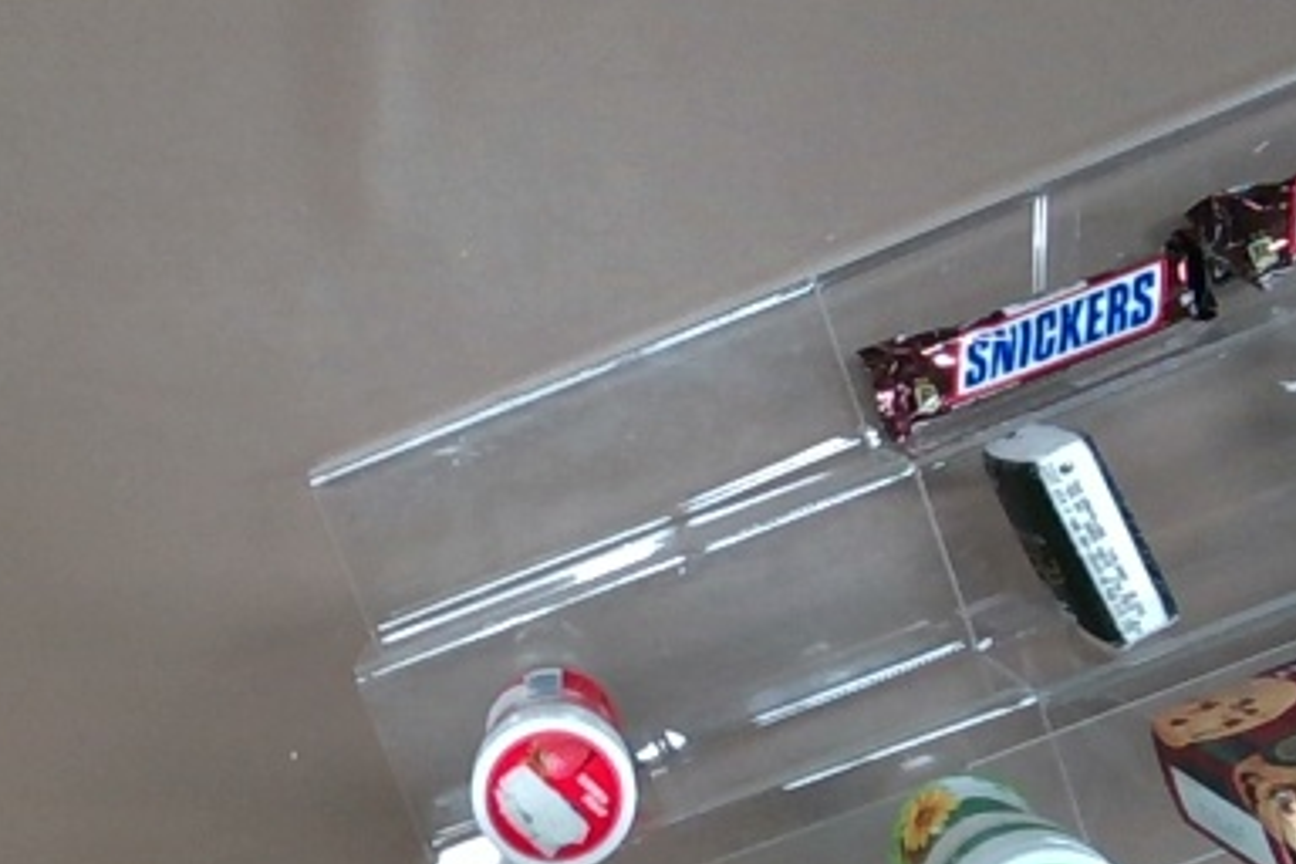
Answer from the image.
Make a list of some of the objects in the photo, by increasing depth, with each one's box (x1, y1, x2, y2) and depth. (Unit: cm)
1. black small box: [982, 425, 1178, 648]; 43.1 cm
2. brown candy bar: [857, 233, 1215, 442]; 48.0 cm

